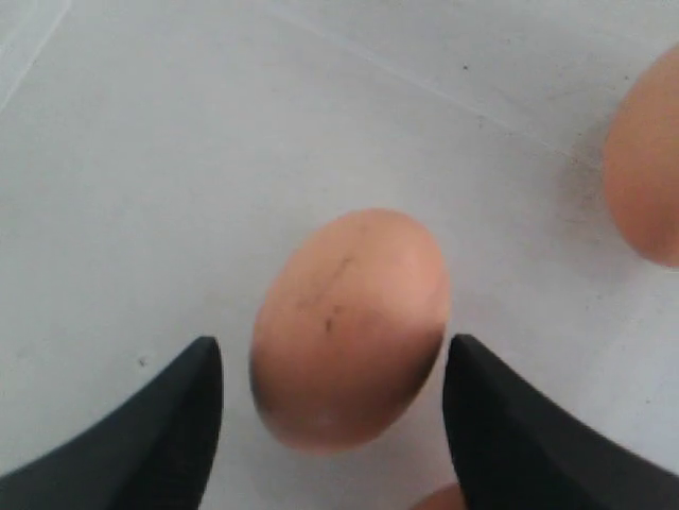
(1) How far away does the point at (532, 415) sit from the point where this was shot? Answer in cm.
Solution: 8.4 centimeters from the camera.
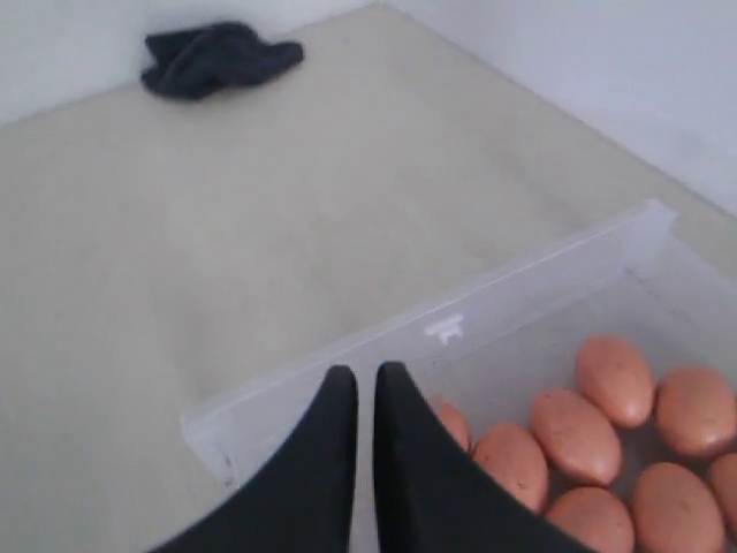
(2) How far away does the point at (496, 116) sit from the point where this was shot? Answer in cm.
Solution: 61.8 centimeters from the camera.
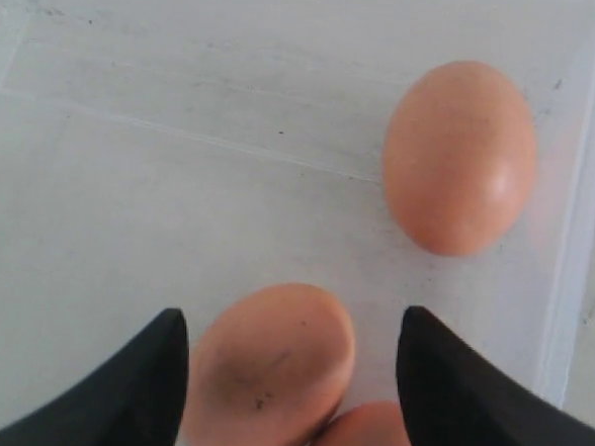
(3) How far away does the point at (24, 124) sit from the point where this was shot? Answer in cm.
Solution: 21.8 centimeters from the camera.
